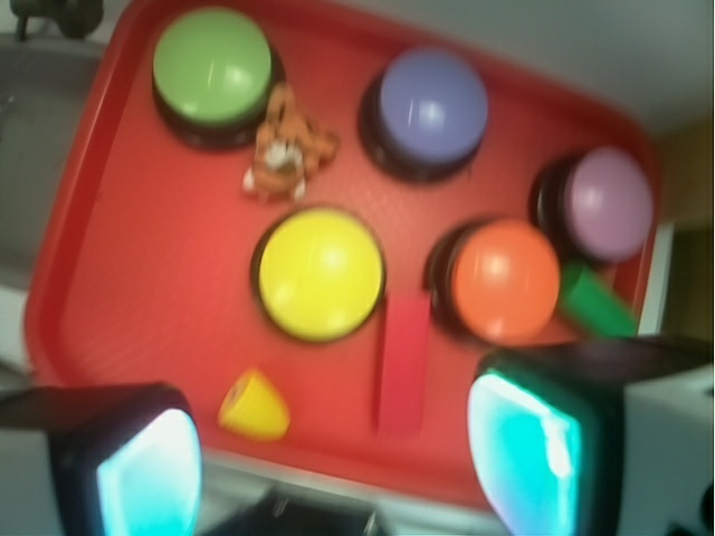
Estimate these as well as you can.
Find the depth of point <321, 197>.
24.8 cm
Work out how far point <364, 162> is from the camera's viewpoint.
25.3 cm
What distance separates point <555, 109> from the camera?
26.9 cm
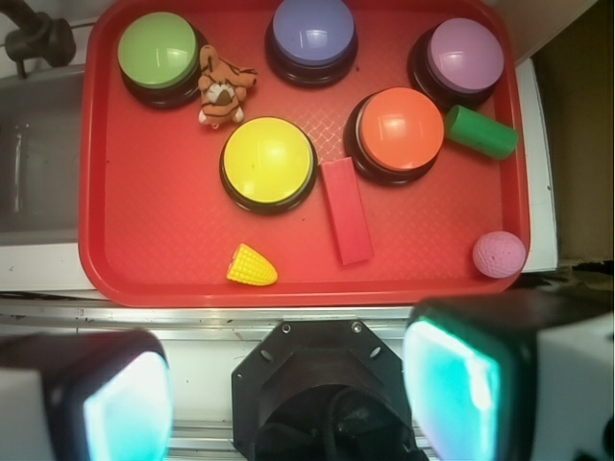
Find the depth of point <528, 207>.
28.1 cm
Work out how far point <24, 190> is from the camera's viewpoint.
29.3 cm
What distance separates point <64, 128> from the camera?
29.8 cm
